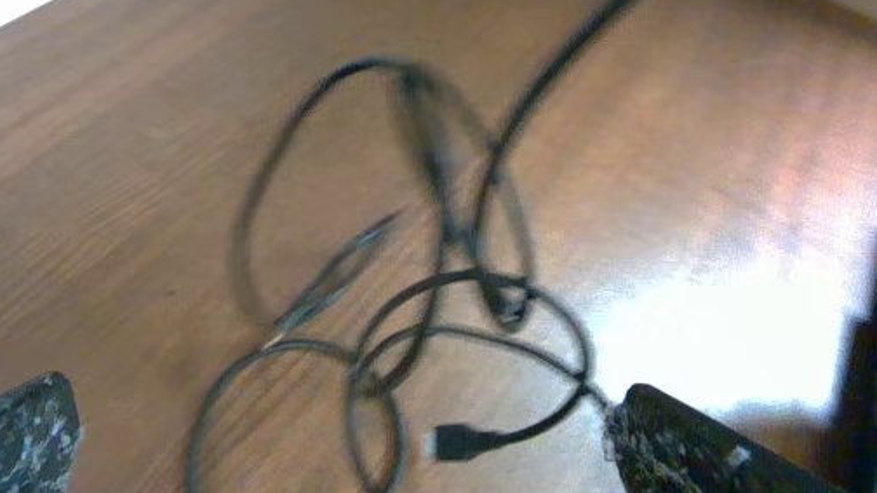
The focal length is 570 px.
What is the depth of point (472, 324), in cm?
40.2
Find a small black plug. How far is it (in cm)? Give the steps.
Location: (458, 443)
Endpoints: (430, 442), (502, 442)
Span in the image = 502 − 430 = 72 px
Real span ≈ 4.6 cm
Depth = focal length × real span ÷ span in the image = 570 × 4.6 ÷ 72 = 36.4 cm
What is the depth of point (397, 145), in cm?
48.5
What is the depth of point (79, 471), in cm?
32.1
